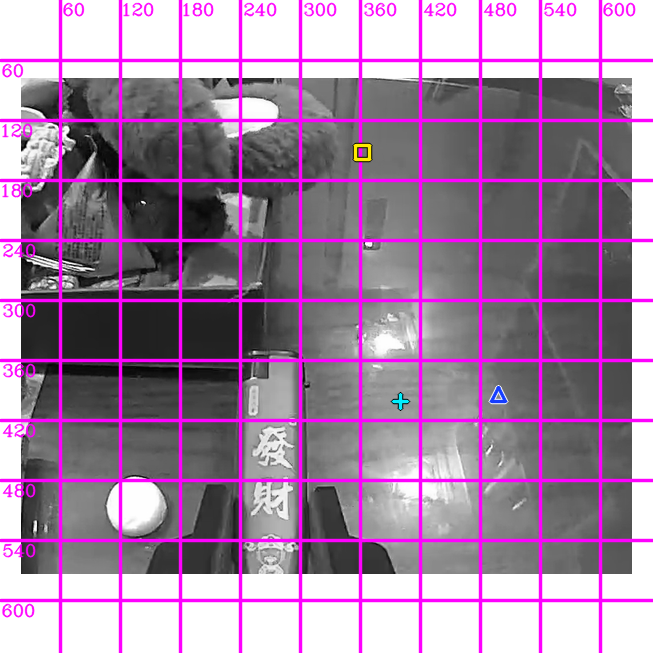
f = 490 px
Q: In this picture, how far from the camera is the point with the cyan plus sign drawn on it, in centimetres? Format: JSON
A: {"result_cm": 17.8}
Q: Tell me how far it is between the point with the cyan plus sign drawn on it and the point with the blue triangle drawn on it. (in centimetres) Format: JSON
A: {"result_cm": 4.1}
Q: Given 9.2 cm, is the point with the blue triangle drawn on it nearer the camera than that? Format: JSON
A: {"result": false}
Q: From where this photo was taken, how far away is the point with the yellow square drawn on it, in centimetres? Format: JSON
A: {"result_cm": 30.6}
